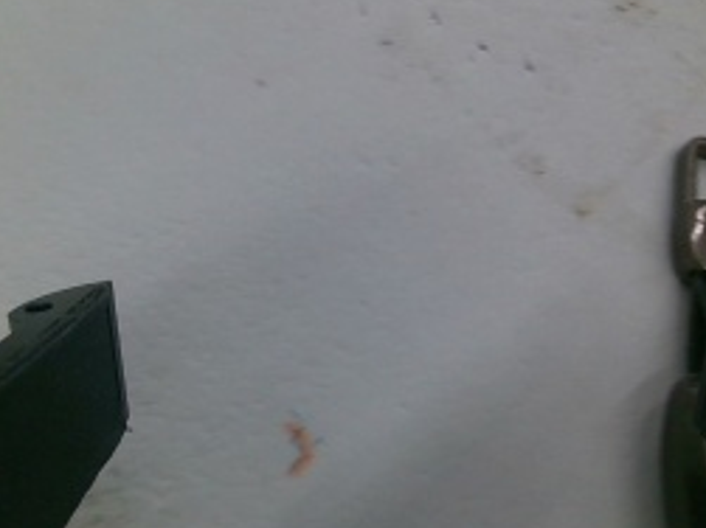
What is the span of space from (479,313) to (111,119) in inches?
4.07

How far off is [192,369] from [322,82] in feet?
0.271

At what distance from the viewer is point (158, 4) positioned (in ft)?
0.554

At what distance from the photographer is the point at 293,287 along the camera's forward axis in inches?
5.58

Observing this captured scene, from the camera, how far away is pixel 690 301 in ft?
0.491

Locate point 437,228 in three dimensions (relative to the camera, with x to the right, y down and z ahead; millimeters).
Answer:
(21, -9, 151)

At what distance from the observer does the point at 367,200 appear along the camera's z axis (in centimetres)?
15.2

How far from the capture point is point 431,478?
129 mm

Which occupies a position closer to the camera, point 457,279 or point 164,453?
point 164,453

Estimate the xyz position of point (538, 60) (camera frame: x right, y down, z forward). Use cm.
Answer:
(5.2, -5.8, 17.4)

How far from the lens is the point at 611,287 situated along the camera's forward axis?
149 millimetres

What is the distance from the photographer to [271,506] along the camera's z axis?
0.405 ft

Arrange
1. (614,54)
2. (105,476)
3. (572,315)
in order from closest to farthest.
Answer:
(105,476) → (572,315) → (614,54)

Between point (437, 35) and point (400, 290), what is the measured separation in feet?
0.257

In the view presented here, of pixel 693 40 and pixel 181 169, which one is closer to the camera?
pixel 181 169

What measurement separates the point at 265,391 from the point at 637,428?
0.274 ft

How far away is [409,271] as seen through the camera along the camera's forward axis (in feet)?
0.479

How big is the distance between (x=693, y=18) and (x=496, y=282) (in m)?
0.112

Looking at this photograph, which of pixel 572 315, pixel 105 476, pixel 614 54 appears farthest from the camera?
pixel 614 54

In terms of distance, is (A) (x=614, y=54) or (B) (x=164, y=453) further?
(A) (x=614, y=54)

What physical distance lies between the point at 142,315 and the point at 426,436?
68 millimetres

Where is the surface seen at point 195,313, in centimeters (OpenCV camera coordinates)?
(-3.6, 1.1, 13.7)

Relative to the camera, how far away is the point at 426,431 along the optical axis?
13.2 cm
